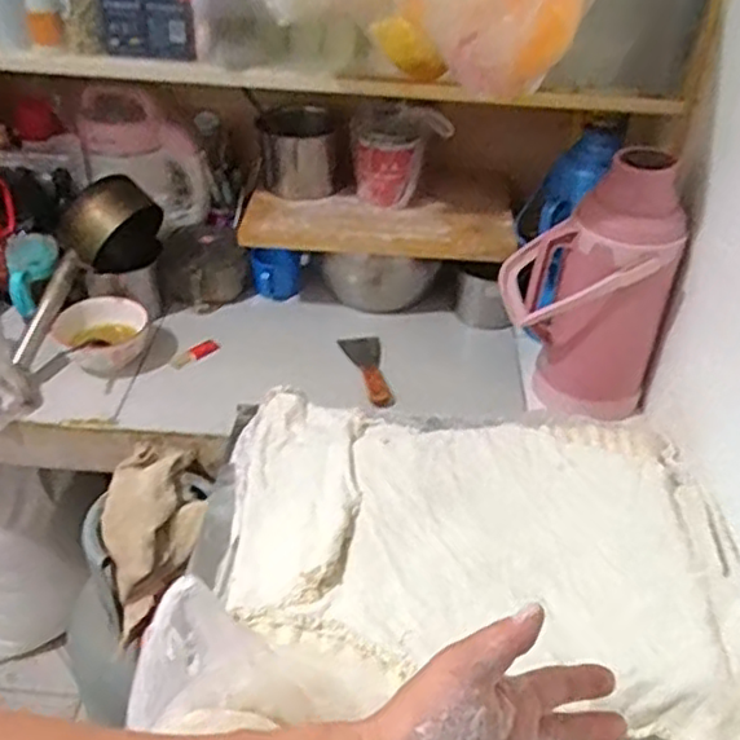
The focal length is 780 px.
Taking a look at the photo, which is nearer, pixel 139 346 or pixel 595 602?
pixel 595 602

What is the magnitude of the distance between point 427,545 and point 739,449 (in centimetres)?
37.7

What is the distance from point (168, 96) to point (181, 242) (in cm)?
28.6

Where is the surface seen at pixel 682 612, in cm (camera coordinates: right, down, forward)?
(31.1, 24.1, 77.3)

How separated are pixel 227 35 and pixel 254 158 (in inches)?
12.37

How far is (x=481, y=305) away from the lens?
4.323 ft

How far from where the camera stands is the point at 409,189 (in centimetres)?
127.9

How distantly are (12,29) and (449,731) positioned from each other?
113.3cm

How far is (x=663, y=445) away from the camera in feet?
3.31

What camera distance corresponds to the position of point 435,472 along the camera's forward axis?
0.92m

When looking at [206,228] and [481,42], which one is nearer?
[481,42]

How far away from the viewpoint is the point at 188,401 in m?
1.25

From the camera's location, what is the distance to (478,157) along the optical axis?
1343mm

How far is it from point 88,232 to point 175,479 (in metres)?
0.41

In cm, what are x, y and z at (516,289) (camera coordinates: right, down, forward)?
(21.8, -12.0, 115.2)

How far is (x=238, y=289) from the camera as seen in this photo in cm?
141.9

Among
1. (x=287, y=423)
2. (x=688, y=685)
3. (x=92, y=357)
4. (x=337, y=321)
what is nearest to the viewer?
(x=688, y=685)

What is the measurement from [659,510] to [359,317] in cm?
65.4

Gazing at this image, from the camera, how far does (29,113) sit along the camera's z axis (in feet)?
4.26

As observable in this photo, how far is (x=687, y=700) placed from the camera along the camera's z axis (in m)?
0.71

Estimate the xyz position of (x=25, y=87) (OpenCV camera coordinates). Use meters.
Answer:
(-0.544, -0.446, 1.225)

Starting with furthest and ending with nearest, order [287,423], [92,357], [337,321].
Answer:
[337,321] > [92,357] > [287,423]
